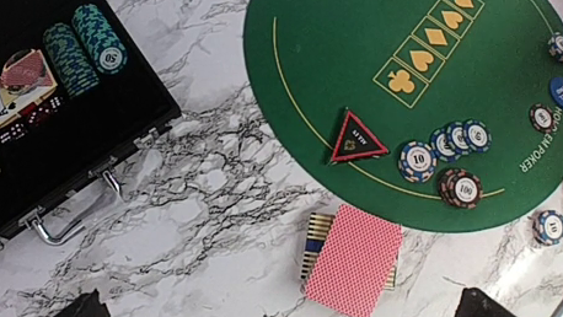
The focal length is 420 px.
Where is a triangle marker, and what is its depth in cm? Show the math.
Position in the image: (355, 145)
Opposite edges: (339, 136), (387, 153)
Size in pixels = √((387 - 339)² + (153 - 136)²) = 51 px
True size ≈ 5.3 cm
Depth = focal length · true size / size in pixels = 420 · 5.3 / 51 = 43.6 cm
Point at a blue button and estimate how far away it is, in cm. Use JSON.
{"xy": [562, 91], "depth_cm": 47.0}
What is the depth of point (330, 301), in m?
0.335
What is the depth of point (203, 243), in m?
0.386
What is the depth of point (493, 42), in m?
0.505
